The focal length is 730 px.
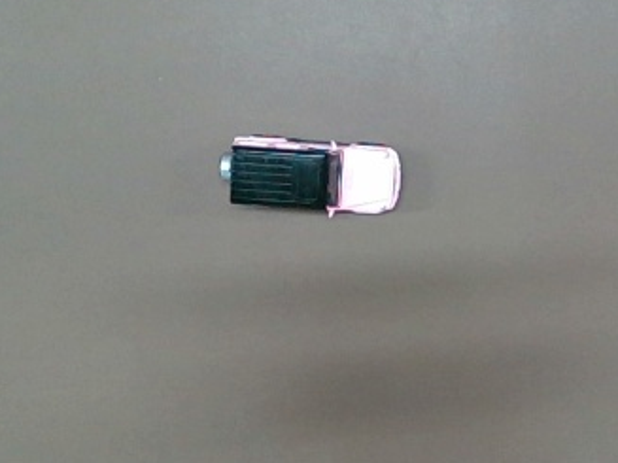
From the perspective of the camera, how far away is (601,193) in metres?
0.548

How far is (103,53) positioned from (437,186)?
0.274 m

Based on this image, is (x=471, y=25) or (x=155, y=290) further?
(x=155, y=290)

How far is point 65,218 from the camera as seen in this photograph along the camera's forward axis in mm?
614

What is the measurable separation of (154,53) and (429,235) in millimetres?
252

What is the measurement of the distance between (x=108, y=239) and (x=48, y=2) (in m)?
0.183

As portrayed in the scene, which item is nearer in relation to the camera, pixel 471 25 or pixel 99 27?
pixel 471 25

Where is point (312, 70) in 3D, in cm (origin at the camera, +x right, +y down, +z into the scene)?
(0.4, -12.2, 56.7)

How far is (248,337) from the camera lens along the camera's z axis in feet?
2.002

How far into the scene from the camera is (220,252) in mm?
602

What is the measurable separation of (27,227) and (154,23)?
0.191 meters

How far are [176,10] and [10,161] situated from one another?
17.8 cm

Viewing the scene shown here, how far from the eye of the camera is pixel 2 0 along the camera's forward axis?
59.1 cm

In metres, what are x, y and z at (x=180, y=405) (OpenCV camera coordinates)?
(-0.105, 0.145, 0.628)

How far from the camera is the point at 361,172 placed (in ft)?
1.777

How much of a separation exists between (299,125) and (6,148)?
0.753 feet

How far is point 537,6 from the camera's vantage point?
0.532 meters

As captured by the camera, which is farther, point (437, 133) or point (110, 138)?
point (110, 138)

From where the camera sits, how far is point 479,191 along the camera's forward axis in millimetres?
563

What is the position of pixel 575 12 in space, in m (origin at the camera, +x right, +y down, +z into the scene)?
(0.199, -0.165, 0.529)

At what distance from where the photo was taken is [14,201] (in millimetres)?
618
